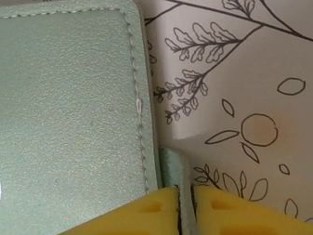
[INFO] required lateral move for the stitched green card holder at (x=59, y=103): left
[INFO] sensor-to-stitched green card holder at (x=59, y=103) distance (cm): 9.9
[INFO] Wrist image vertical direction from the gripper axis for the stitched green card holder at (x=59, y=103): up
